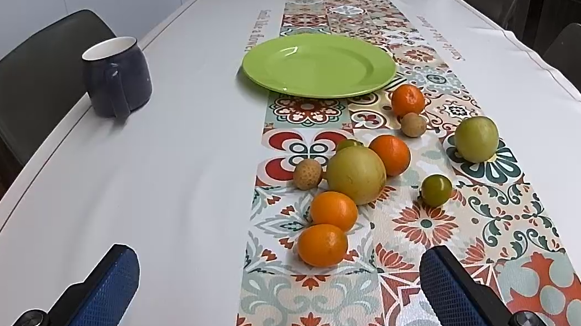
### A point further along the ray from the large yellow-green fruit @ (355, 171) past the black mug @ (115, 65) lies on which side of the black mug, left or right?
Left.

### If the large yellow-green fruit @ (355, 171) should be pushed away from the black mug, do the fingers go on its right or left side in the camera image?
Left.

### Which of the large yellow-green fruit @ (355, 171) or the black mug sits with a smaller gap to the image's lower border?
The large yellow-green fruit.

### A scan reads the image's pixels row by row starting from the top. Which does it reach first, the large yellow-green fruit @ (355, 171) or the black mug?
The black mug.

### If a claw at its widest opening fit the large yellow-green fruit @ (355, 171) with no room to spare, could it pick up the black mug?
No.

